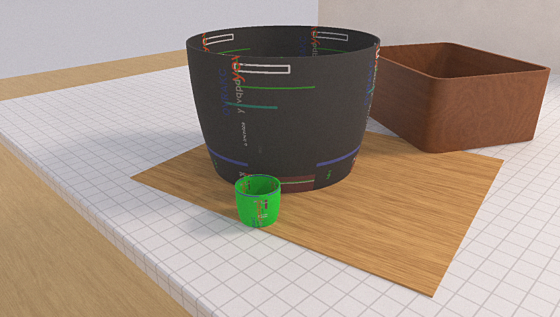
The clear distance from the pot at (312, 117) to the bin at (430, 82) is 90 mm.
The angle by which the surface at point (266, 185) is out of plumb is 2°.
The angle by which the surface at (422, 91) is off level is 90°.
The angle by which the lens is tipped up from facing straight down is 65°.
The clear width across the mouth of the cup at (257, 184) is 49 mm.
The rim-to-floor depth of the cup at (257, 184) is 41 mm.
